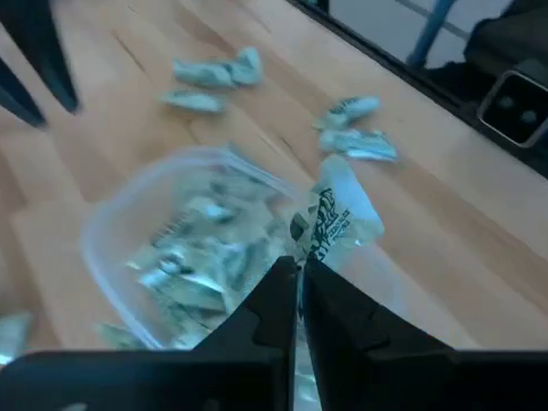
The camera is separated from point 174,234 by 8 in.
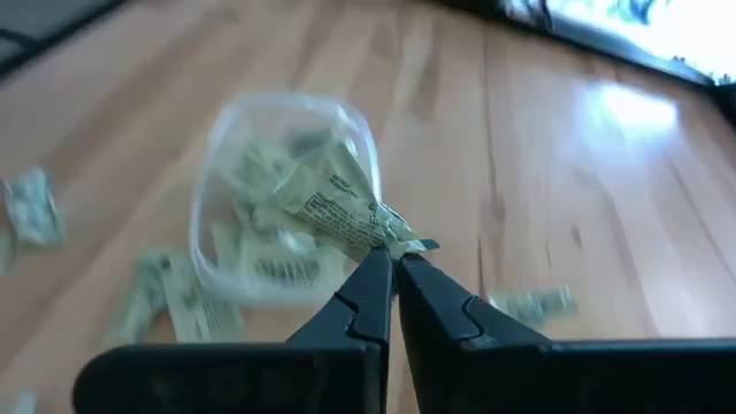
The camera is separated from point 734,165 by 17 in.
